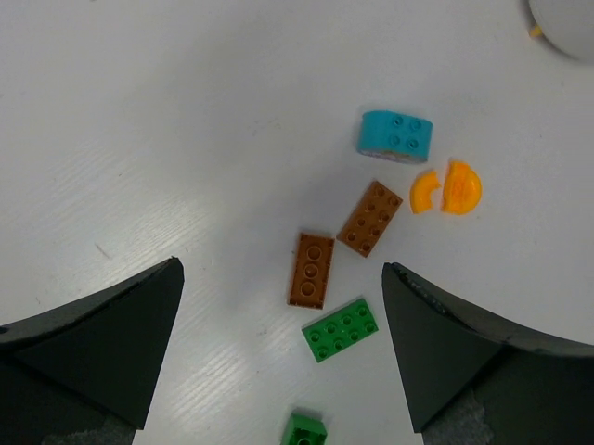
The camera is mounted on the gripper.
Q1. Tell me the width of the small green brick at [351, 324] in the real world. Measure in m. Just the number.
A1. 0.034

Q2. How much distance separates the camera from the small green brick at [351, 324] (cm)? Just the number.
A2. 32.6

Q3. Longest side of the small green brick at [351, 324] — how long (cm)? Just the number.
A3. 6.3

